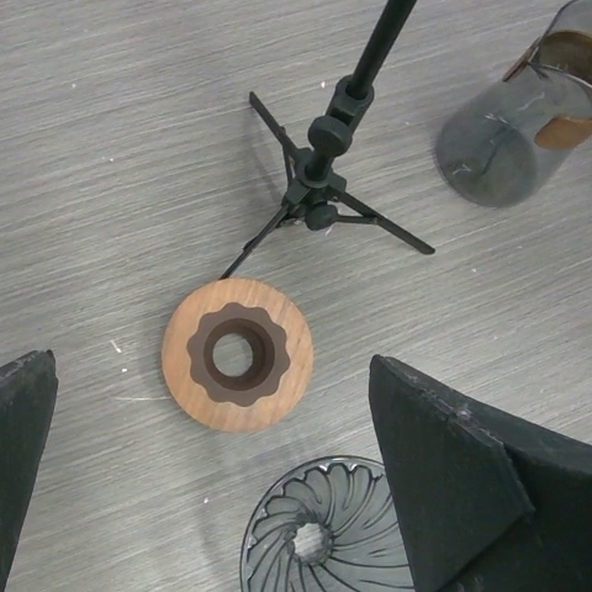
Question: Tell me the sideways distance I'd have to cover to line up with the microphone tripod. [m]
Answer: right by 0.064

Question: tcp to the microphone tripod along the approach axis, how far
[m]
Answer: 0.187

